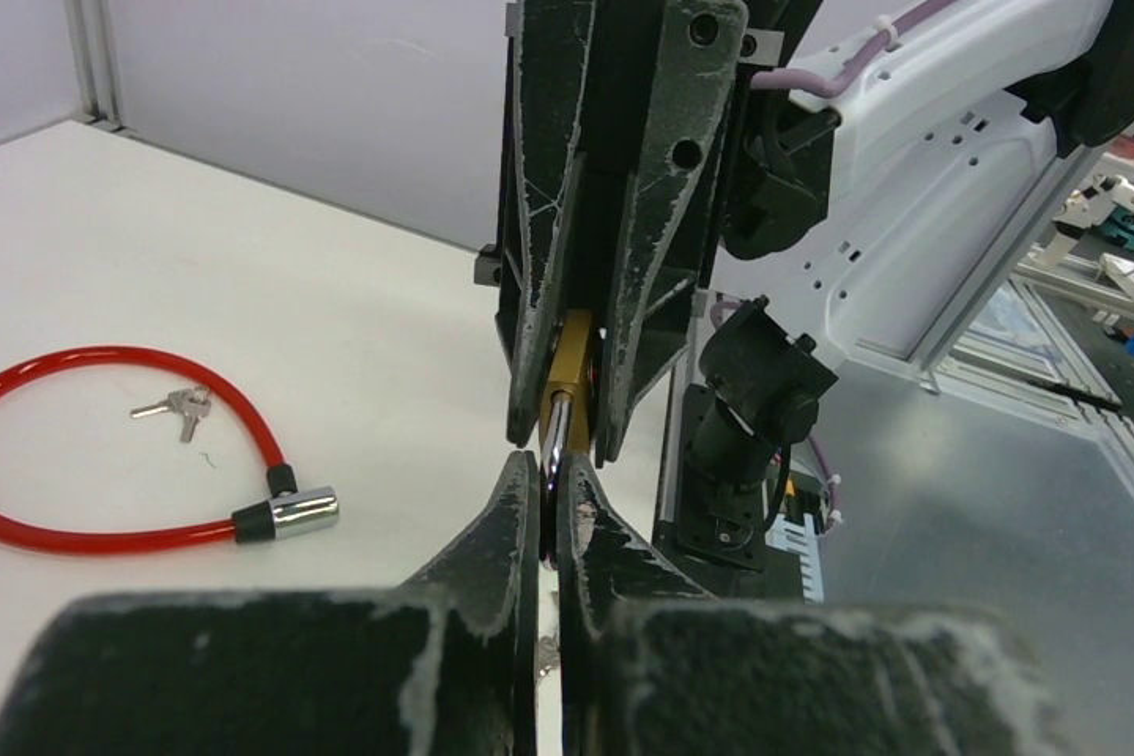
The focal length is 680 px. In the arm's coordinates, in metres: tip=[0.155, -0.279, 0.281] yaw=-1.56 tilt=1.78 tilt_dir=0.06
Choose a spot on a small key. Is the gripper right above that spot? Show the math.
Small key: at (196, 405)
Going straight down, the gripper lands: below the image
Error right in the image ≈ -0.205 m
Error up in the image ≈ 0.262 m
Image right, in the arm's axes = (cos(yaw), sin(yaw)) = (cos(-1.56), sin(-1.56)) = (0.011, -1.000)
Image up, in the arm's axes = (-sin(yaw), cos(yaw)) = (1.000, 0.011)
Move = error right × image right + error up × image up = -0.205 × (0.011, -1.000) + 0.262 × (1.000, 0.011) = (0.260, 0.208) m
Target = tip + move = (0.155, -0.279) + (0.260, 0.208) = (0.415, -0.071) m
Length of the move = √(0.260² + 0.208²) = 0.333 m
Lined up (within 0.02 m)? 0.333 ≥ 0.02, so no
